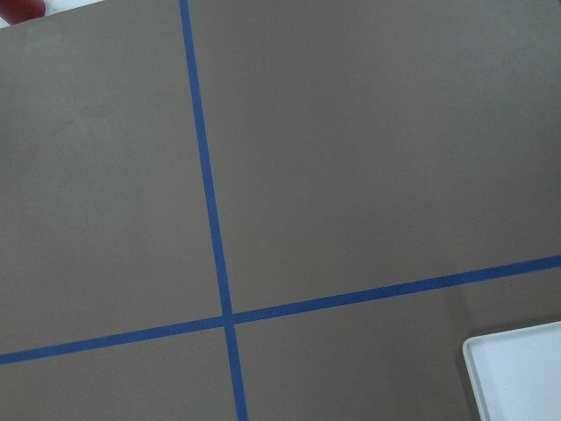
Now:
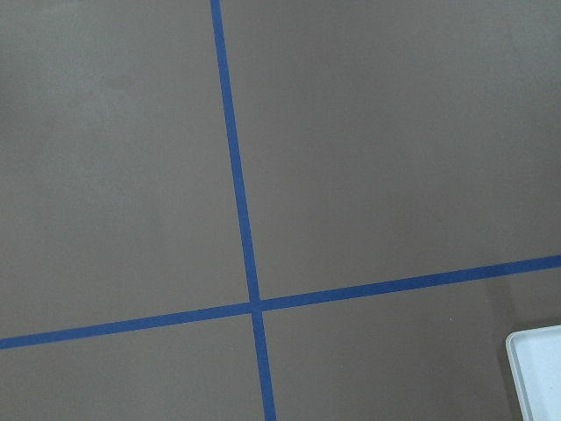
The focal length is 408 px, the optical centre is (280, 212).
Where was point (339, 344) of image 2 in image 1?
[307, 353]
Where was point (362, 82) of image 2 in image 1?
[325, 106]
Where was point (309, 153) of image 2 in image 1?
[277, 173]
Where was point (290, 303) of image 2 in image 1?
[261, 315]
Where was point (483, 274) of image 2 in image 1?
[440, 283]
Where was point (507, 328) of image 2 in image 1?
[463, 334]
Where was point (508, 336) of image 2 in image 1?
[464, 342]
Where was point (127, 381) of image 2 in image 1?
[107, 395]
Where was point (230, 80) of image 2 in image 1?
[203, 106]
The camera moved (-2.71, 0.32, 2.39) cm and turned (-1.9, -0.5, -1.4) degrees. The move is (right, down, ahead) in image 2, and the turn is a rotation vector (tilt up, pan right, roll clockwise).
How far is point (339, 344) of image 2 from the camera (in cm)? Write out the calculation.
Same point in image 1: (307, 353)
Lens distortion: small
With the camera's turn undone = (307, 353) rotated by (1.9, 0.5, 1.4) degrees = (307, 339)
Shift in x = 307 − 339 = -32 px
Pixels from centre = 307 − 280 = 27 px
Depth = (focal length × move right − pixels from centre × move ahead) ÷ shift = (408 × (-2.71) − 27 × 2.39) ÷ (-32) = (-1105.68 − 64.53) ÷ (-32) = -1170.21 ÷ (-32) = 36.6 cm
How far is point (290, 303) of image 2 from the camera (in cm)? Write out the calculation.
Same point in image 1: (261, 315)
Lens distortion: small
With the camera's turn undone = (261, 315) rotated by (1.9, 0.5, 1.4) degrees = (262, 300)
Shift in x = 262 − 290 = -28 px
Pixels from centre = 262 − 280 = -18 px
Depth = (focal length × move right − pixels from centre × move ahead) ÷ shift = (408 × (-2.71) − (-18) × 2.39) ÷ (-28) = (-1105.68 − (-43.02)) ÷ (-28) = -1062.66 ÷ (-28) = 38.0 cm
